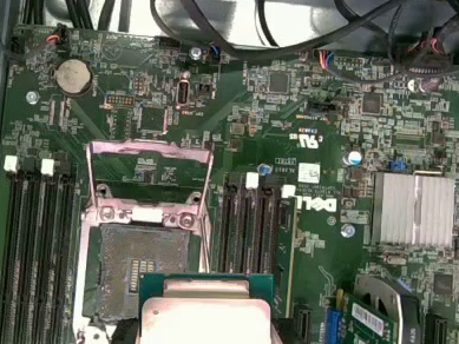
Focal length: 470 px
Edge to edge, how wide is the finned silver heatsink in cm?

4.6 centimeters

